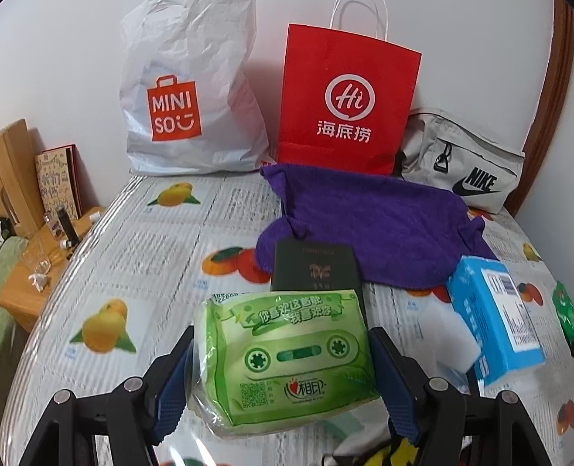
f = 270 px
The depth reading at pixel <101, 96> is 18.4 inches.
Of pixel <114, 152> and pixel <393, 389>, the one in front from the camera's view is pixel <393, 389>.
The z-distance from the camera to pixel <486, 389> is 7.7 inches.
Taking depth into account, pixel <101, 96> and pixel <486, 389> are 34.5 inches apart.
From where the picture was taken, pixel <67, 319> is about 8.4 inches away.
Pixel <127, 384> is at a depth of 2.5 inches.
